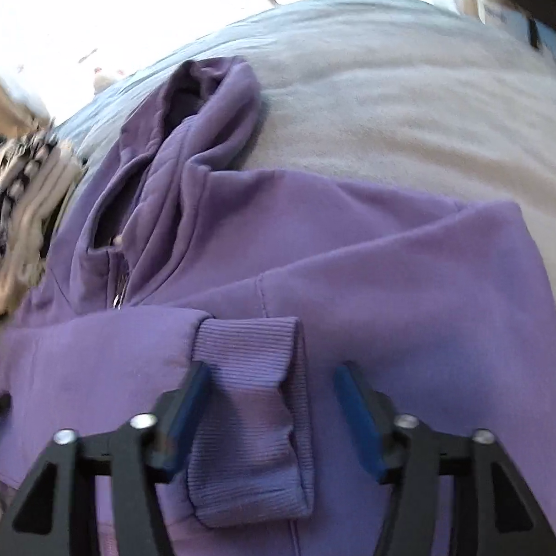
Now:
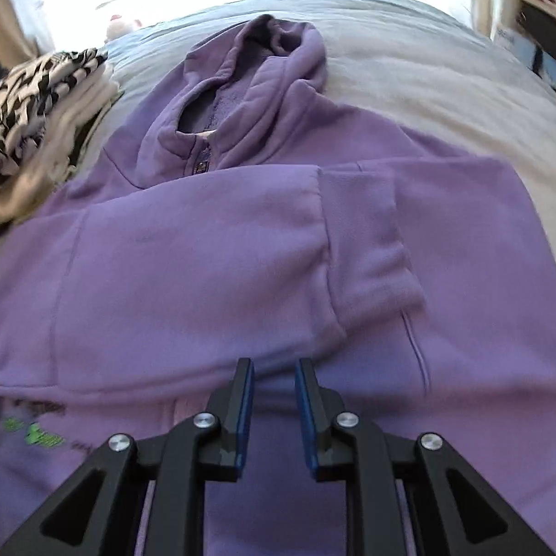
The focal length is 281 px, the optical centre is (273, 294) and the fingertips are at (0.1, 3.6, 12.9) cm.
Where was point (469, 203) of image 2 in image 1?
[441, 311]
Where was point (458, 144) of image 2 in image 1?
[433, 191]
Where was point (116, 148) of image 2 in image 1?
[56, 261]
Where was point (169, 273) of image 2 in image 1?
[83, 424]
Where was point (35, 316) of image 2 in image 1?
[14, 431]
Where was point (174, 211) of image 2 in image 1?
[84, 355]
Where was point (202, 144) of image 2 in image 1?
[116, 257]
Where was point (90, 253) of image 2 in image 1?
[39, 385]
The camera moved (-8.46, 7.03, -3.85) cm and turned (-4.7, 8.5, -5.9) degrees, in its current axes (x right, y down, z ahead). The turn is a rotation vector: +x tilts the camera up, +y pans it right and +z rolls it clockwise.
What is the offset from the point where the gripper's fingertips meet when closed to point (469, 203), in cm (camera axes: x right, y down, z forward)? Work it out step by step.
Same point in image 1: (441, 311)
Lens distortion: too large to triangulate
Depth ≈ 15.7 cm
Right of the camera ≈ 14.0 cm
Down from the camera ≈ -6.5 cm
From the fingertips = (right, down, depth) - fingertips = (14.0, -6.5, 15.7) - (0.1, 3.6, 12.9) = (13.9, -10.1, 2.8) cm
Between the fingers? no
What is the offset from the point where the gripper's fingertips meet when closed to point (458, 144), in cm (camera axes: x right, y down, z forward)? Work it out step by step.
Same point in image 1: (433, 191)
Lens distortion: too large to triangulate
Depth ≈ 19.2 cm
Right of the camera ≈ 17.2 cm
Down from the camera ≈ -13.9 cm
From the fingertips = (right, down, depth) - fingertips = (17.2, -13.9, 19.2) - (0.1, 3.6, 12.9) = (17.1, -17.5, 6.3) cm
Between the fingers? no
